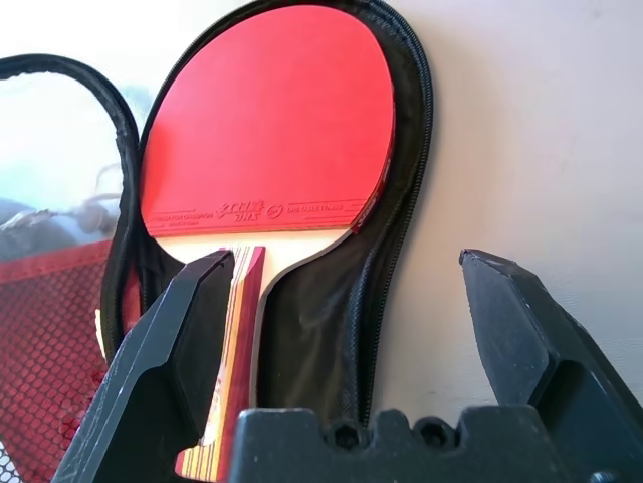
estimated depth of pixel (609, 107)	16.8 cm
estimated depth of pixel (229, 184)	21.1 cm
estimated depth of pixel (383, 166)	18.3 cm
